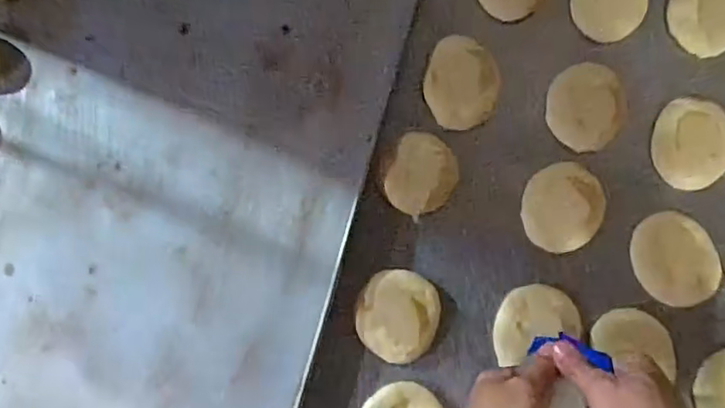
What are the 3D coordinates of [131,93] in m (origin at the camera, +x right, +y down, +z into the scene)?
(-0.220, -0.105, 0.573)

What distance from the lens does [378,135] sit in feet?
1.76

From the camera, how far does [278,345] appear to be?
0.53m

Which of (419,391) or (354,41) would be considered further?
(354,41)

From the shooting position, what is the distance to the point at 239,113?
0.56 metres

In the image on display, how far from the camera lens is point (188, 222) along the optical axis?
0.55m

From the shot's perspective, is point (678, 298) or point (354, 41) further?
point (354, 41)

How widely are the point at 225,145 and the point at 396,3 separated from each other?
8.10 inches

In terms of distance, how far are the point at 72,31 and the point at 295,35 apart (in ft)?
0.72

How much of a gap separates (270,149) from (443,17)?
0.668 feet

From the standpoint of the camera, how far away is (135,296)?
1.773 feet

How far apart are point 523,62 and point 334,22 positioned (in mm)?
179

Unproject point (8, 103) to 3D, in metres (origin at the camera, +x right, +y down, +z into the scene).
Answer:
(-0.335, -0.096, 0.571)

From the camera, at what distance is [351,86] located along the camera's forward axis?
0.55 m

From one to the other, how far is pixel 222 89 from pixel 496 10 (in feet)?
0.87

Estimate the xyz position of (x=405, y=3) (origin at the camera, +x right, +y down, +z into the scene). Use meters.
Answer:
(0.039, -0.184, 0.552)

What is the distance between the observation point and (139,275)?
0.54 metres

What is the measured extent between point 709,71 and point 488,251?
261mm

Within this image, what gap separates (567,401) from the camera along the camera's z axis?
425 millimetres

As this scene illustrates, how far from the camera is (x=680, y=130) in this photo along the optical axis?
0.53 meters
